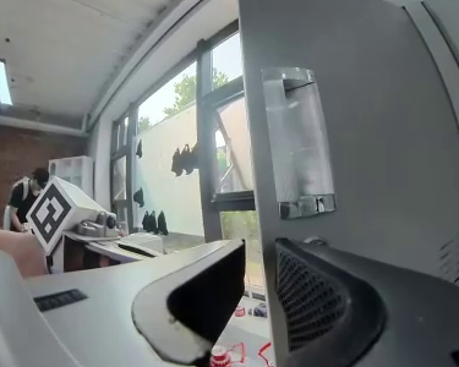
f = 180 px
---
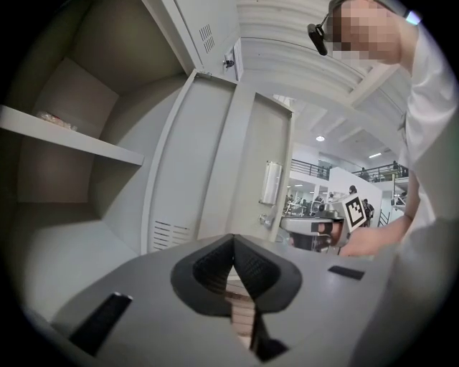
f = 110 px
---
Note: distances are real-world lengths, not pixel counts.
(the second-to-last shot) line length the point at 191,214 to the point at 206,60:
1.4 m
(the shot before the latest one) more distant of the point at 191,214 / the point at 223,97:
The point at 191,214
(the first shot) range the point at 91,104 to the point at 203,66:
2.8 m
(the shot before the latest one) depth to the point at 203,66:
1.5 m
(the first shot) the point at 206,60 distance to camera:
1.5 m
